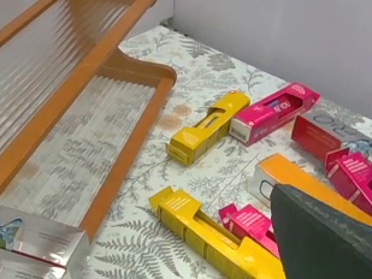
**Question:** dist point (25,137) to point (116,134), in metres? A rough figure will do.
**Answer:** 0.27 metres

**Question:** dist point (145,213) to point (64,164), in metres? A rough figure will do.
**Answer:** 0.13 metres

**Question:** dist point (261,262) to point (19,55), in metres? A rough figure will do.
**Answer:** 0.35 metres

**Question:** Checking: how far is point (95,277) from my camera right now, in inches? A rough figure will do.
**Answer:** 19 inches

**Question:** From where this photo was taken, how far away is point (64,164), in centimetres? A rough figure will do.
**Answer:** 61 centimetres

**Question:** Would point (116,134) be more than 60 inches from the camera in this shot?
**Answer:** no

